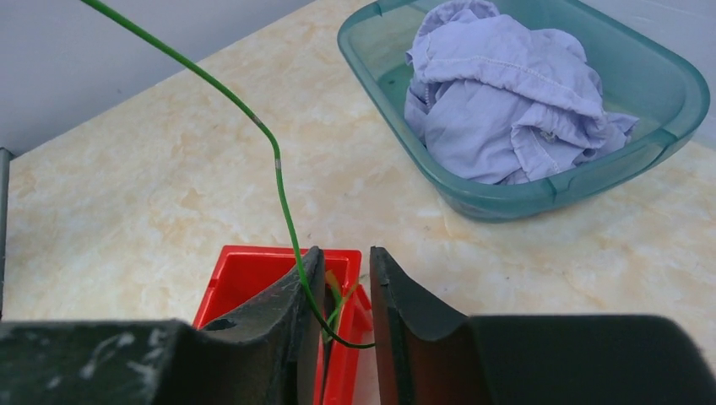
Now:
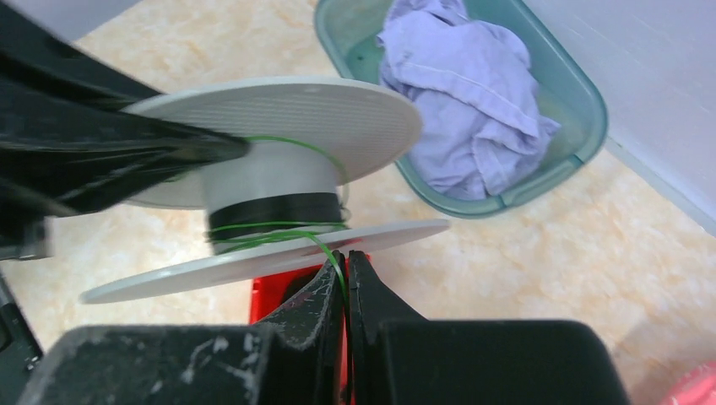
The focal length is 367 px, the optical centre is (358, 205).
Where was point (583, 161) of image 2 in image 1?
[677, 137]
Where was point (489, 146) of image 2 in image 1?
[535, 139]
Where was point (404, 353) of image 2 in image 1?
on the gripper
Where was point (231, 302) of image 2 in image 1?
hidden
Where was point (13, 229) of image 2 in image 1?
moved
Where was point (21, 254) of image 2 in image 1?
moved
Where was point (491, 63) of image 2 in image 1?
[531, 48]
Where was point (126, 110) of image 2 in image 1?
moved
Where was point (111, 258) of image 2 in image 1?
[101, 269]
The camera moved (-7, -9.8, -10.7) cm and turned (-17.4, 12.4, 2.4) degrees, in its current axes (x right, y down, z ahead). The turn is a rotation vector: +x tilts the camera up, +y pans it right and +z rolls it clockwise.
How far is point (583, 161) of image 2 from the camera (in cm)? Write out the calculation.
Same point in image 1: (677, 137)
Lens distortion: small
Corrected for the turn = (677, 137) rotated by (17.4, -12.4, -2.4) degrees = (577, 20)
Disparity in y = 20 - 161 = -141 px
Pixels from centre = 20 - 205 = -185 px
Depth = (focal length · move down - pixels from centre · move ahead) / disparity = (367 · (-9.8) - (-185) · (-10.7)) / (-141) = (-3596.6 - 1979.5) / (-141) = -5576.1 / (-141) = 39.5 cm
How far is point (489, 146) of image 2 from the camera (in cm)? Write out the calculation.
Same point in image 1: (535, 139)
Lens distortion: small
Corrected for the turn = (535, 139) rotated by (17.4, -12.4, -2.4) degrees = (453, 17)
Disparity in y = 17 - 146 = -129 px
Pixels from centre = 17 - 205 = -188 px
Depth = (focal length · move down - pixels from centre · move ahead) / disparity = (367 · (-9.8) - (-188) · (-10.7)) / (-129) = (-3596.6 - 2011.6) / (-129) = -5608.2 / (-129) = 43.5 cm
